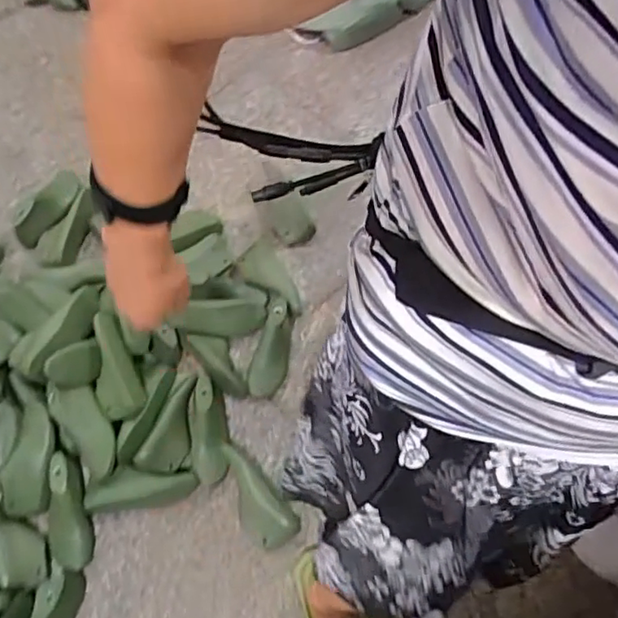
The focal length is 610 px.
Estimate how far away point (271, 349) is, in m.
1.14
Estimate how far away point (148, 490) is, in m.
1.03
